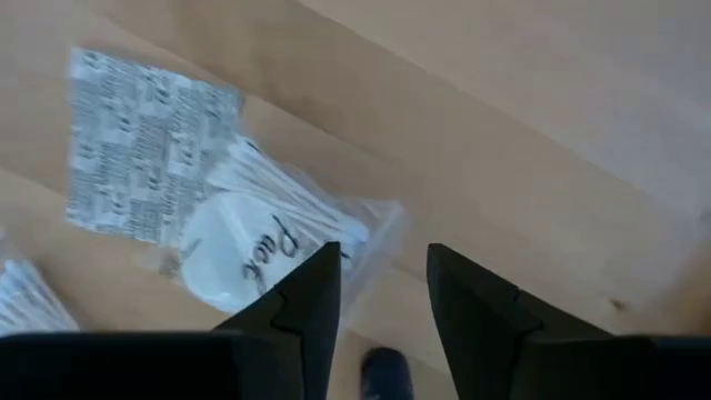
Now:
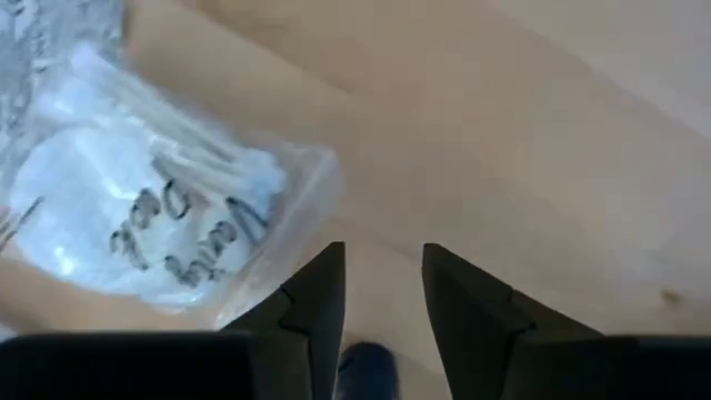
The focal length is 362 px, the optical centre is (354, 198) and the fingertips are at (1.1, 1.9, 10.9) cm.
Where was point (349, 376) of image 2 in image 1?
[369, 376]
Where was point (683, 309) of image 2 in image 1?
[628, 314]
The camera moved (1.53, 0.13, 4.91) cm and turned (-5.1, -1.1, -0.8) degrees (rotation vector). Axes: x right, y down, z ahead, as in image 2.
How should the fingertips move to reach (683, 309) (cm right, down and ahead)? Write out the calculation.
Same point in image 1: (628, 314)
Lens distortion: small
Without the rotation = (628, 314) rotated by (5.1, 1.1, 0.8) degrees = (631, 285)
Shift in x = 631 - 683 = -52 px
Pixels from centre = 631 - 354 = 277 px
Depth = (focal length × move right - pixels from centre × move ahead) / shift = (362 × 1.53 - 277 × 4.91) / (-52) = (553.86 - 1360.07) / (-52) = -806.21 / (-52) = 15.5 cm
Right of the camera ≈ 14.3 cm
Down from the camera ≈ 4.8 cm
Offset = (right, down, depth) - fingertips = (14.3, 4.8, 15.5) - (1.1, 1.9, 10.9) = (13.2, 2.9, 4.6) cm
If I closed now, would that point be between the fingertips? no
